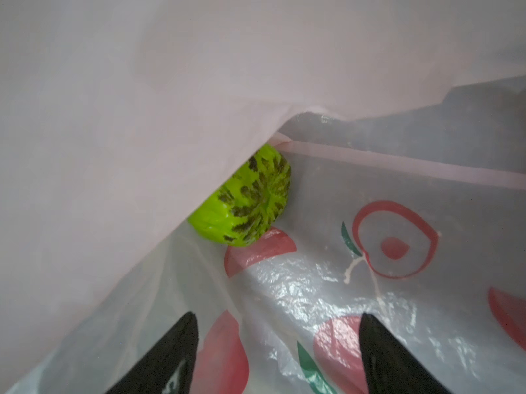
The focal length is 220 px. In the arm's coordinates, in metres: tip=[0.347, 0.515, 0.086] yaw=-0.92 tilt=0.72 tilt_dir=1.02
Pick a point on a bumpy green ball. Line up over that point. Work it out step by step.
Bumpy green ball: pixel (246, 201)
Where the gripper would land: (306, 289)
Error right in the picture ≈ -0.024 m
Error up in the picture ≈ 0.054 m
Picture right, in the arm's axes = (cos(yaw), sin(yaw)) = (cos(-0.92), sin(-0.92)) = (0.606, -0.796)
Picture up, in the arm's axes = (-sin(yaw), cos(yaw)) = (0.796, 0.606)
Move = error right * picture right + error up * picture up = -0.024 * (0.606, -0.796) + 0.054 * (0.796, 0.606) = (0.028, 0.052) m
Goal = tip + move = (0.347, 0.515) + (0.028, 0.052) = (0.375, 0.567) m
Length of the move = sqrt(0.028^2 + 0.052^2) = 0.059 m
Lined up already (within 0.02 m)? 0.059 >= 0.02, so no
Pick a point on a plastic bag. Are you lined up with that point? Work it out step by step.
Plastic bag: pixel (421, 238)
Where the gripper would land: (306, 289)
Error right in the picture ≈ 0.076 m
Error up in the picture ≈ 0.032 m
Picture right, in the arm's axes = (cos(yaw), sin(yaw)) = (cos(-0.92), sin(-0.92)) = (0.606, -0.796)
Picture up, in the arm's axes = (-sin(yaw), cos(yaw)) = (0.796, 0.606)
Move = error right * picture right + error up * picture up = 0.076 * (0.606, -0.796) + 0.032 * (0.796, 0.606) = (0.072, -0.041) m
Goal = tip + move = (0.347, 0.515) + (0.072, -0.041) = (0.419, 0.474) m
Length of the move = sqrt(0.072^2 + (-0.041)^2) = 0.083 m
Lined up (within 0.02 m)? 0.083 >= 0.02, so no
